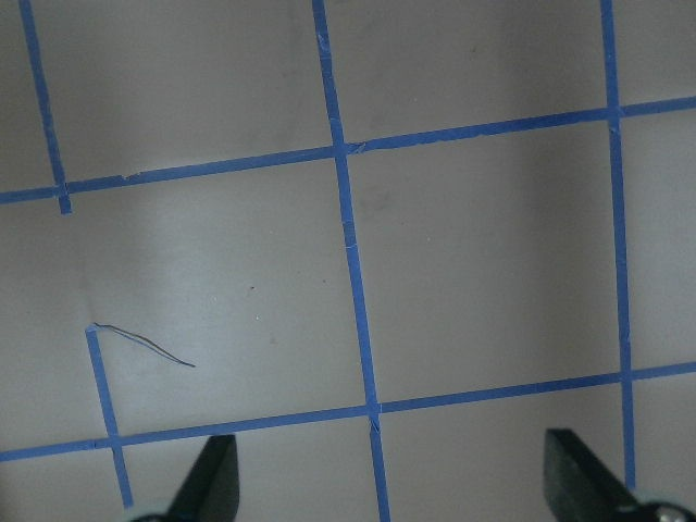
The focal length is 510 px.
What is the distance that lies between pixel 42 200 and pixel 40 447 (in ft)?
0.773

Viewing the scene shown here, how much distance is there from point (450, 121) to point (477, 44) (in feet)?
0.219

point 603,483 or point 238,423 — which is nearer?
point 603,483

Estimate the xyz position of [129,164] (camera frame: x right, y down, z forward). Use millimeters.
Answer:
(-192, -84, 440)

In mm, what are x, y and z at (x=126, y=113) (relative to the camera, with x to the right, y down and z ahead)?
(-192, -127, 433)

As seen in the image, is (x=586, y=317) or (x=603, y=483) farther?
(x=586, y=317)

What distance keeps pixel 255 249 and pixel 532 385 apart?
11.26 inches

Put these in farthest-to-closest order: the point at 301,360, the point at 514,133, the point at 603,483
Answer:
the point at 301,360, the point at 514,133, the point at 603,483

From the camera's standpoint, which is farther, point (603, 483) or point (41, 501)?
point (41, 501)

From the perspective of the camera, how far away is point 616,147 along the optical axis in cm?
44.0

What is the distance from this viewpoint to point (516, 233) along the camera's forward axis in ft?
1.480

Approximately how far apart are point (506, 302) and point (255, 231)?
0.236m

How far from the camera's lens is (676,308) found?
1.517ft

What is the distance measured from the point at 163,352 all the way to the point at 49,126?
0.221 metres

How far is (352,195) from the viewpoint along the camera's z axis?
1.461 ft

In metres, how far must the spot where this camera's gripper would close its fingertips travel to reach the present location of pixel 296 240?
0.306

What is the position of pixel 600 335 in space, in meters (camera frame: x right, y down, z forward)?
(0.231, 0.069, 0.466)

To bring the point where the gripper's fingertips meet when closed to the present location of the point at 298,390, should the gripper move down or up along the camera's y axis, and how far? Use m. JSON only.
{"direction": "down", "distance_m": 0.064}

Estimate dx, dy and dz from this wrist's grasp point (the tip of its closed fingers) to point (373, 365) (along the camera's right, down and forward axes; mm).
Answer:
(10, 40, 310)

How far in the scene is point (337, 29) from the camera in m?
0.424

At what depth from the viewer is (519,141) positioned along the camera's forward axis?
0.439 metres

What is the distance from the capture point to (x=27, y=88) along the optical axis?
430 millimetres

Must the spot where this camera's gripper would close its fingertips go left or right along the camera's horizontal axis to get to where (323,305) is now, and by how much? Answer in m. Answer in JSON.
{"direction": "left", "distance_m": 0.036}

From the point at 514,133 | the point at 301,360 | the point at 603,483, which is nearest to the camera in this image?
the point at 603,483

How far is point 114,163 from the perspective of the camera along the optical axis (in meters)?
0.440

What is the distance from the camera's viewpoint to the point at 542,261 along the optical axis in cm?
45.5

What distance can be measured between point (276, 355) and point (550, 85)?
33.9 centimetres
